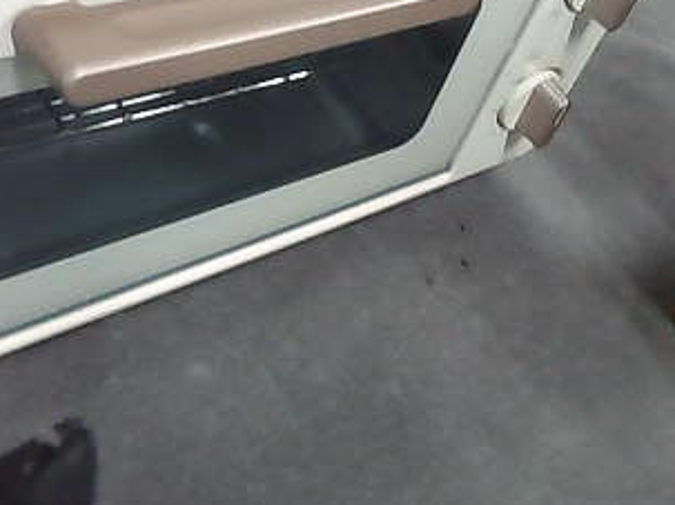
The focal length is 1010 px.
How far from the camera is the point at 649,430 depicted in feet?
1.530

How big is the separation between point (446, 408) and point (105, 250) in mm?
163

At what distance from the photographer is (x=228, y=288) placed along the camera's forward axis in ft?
1.483

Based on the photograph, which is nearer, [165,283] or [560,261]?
[165,283]

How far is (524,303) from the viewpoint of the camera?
49.3 centimetres

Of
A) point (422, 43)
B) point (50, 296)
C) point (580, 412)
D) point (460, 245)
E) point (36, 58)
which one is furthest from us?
point (460, 245)

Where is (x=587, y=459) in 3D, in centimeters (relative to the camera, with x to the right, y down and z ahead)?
(11.1, 9.3, 44.7)

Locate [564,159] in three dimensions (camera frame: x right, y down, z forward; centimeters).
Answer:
(13.0, -5.4, 56.8)

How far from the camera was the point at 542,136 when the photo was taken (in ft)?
1.522

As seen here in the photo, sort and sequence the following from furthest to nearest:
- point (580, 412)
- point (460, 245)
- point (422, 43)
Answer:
point (460, 245), point (580, 412), point (422, 43)

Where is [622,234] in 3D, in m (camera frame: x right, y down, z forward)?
(0.156, -0.009, 0.543)

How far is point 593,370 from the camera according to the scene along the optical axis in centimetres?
47.9

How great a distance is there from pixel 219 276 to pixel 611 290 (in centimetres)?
20.2

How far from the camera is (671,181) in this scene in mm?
581

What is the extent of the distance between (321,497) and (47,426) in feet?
0.346

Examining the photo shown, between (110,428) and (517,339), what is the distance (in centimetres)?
18.9

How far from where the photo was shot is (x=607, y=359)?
1.595 ft

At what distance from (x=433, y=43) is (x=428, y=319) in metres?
0.135

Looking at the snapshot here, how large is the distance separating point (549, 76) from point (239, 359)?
18.5 cm

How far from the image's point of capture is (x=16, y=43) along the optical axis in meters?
0.253

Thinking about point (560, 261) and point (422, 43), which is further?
point (560, 261)

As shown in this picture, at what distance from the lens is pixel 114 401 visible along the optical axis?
1.334ft

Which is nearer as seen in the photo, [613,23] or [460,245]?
[613,23]
